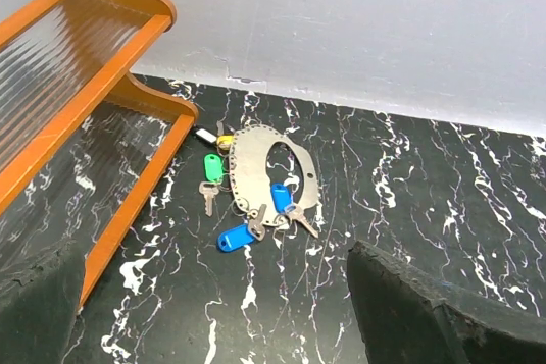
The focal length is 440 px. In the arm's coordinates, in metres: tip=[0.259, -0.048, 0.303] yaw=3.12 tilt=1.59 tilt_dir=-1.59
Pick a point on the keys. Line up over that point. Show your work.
Keys: at (236, 239)
Spot straight below the gripper: below the picture
Gap right in the picture ≈ 0.059 m
Gap up in the picture ≈ 0.207 m
Picture right, in the arm's axes = (cos(yaw), sin(yaw)) = (cos(3.12), sin(3.12)) = (-1.000, 0.022)
Picture up, in the arm's axes = (-sin(yaw), cos(yaw)) = (-0.022, -1.000)
Move = gap right · picture right + gap up · picture up = 0.059 · (-1.000, 0.022) + 0.207 · (-0.022, -1.000) = (-0.064, -0.206) m
Goal = tip + move = (0.259, -0.048) + (-0.064, -0.206) = (0.195, -0.254) m
Length of the move = √((-0.064)² + (-0.206)²) = 0.216 m
Lined up before the move (within 0.02 m)? 0.216 ≥ 0.02, so no
